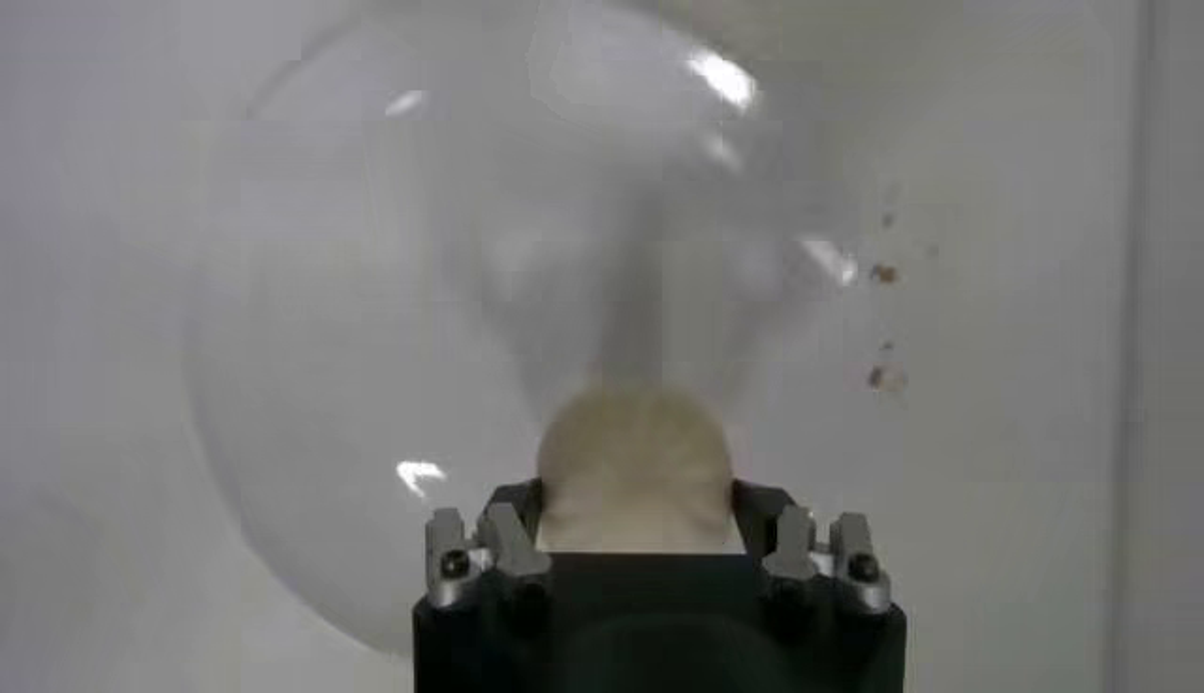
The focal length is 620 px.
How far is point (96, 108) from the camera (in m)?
0.30
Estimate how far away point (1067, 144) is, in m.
0.37
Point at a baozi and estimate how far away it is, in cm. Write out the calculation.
Location: (634, 467)
Endpoints: (538, 468), (730, 468)
Size in pixels = 730 - 538 = 192 px
Actual size ≈ 7.0 cm
Distance from the camera = focal length × actual size / size in pixels = 620 × 7.0 / 192 = 22.6 cm
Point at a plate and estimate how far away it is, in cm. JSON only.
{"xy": [379, 338], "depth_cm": 31.4}
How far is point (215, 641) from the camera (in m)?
0.31
